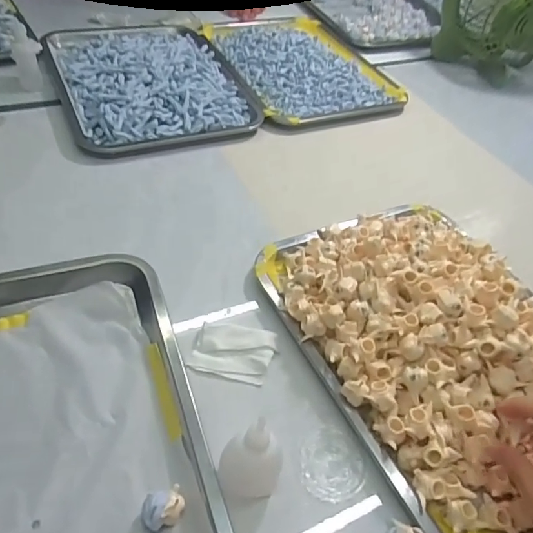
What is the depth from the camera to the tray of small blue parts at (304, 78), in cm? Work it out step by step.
Edges: (203, 25), (407, 100)
Physical span across the line of sight ≈ 38.3 cm
Span in the image = √((407 - 203)² + (100 - 25)²) = 217 px
Focal length ≈ 470 px
Distance = focal length × physical span / span in the image = 470 × 38.3 / 217 = 83.0 cm
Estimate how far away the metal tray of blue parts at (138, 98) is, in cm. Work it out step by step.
Edges: (64, 113), (247, 85)
Physical span across the line of sight ≈ 28.4 cm
Span in the image = √((247 - 64)² + (113 - 85)²) = 185 px
Distance = focal length × physical span / span in the image = 470 × 28.4 / 185 = 72.2 cm
